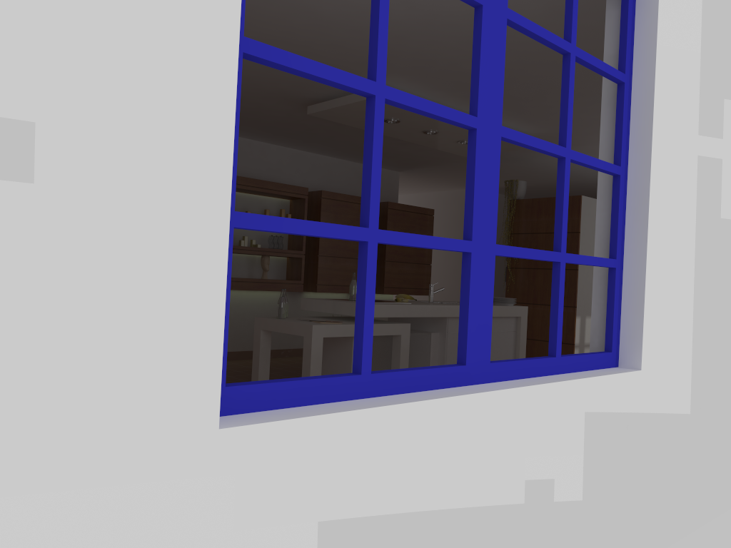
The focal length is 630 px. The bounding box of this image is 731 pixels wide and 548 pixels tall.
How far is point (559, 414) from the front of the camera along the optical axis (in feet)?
6.20

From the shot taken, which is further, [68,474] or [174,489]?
[174,489]

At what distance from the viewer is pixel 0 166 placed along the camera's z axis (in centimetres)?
87

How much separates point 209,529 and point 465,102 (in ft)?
15.4

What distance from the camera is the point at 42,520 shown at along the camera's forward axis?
919 millimetres

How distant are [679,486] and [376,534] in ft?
5.61

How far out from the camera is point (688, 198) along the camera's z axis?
2515 millimetres

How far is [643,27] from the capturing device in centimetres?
231

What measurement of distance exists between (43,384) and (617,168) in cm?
201

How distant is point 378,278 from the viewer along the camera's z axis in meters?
8.23

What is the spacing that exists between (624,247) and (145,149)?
1.86 metres

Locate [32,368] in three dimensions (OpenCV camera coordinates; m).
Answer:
(-0.48, 0.14, 0.90)

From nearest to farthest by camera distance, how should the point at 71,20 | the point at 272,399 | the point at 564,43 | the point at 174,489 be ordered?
the point at 71,20 → the point at 174,489 → the point at 272,399 → the point at 564,43

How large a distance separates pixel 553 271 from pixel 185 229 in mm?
1345

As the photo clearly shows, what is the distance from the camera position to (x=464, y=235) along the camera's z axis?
5.69ft

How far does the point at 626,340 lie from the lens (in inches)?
91.0

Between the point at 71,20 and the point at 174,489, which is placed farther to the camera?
the point at 174,489

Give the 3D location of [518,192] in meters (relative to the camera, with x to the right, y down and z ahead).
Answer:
(1.77, -0.95, 7.33)

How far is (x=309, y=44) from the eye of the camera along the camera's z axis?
13.6ft

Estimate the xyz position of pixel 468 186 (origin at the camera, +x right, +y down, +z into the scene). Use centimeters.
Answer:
(28, -24, 173)

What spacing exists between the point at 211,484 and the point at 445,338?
4462 mm

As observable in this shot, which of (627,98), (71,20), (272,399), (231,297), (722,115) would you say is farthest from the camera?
(231,297)
